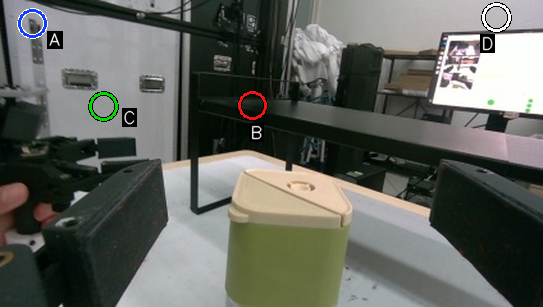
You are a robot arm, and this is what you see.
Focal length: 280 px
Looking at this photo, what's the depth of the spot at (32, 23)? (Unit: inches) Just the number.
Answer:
51.0
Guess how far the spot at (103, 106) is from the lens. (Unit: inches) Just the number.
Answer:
61.6
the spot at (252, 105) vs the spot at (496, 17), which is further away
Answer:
spot at (496, 17)
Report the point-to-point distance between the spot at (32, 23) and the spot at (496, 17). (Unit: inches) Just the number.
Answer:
129.3
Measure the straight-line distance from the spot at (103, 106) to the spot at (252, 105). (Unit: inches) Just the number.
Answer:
61.1
